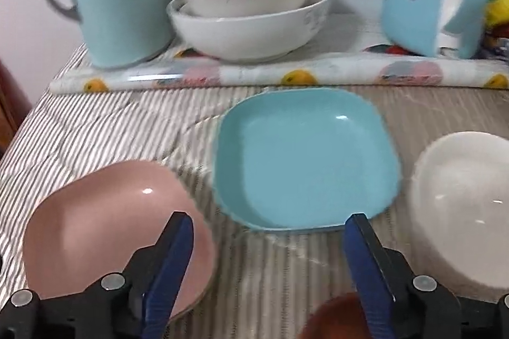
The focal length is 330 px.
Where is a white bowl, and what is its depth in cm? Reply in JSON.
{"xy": [483, 209], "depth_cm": 21.9}
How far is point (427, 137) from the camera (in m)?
0.29
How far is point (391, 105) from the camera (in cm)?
32.1
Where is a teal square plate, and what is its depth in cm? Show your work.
Location: (305, 157)
Edge pixels: (212, 159), (400, 159)
Size in the image = 400 − 212 = 188 px
Real size ≈ 14.7 cm
Depth = focal length × real size ÷ size in the image = 330 × 14.7 ÷ 188 = 25.8 cm
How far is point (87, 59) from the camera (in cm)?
43.4
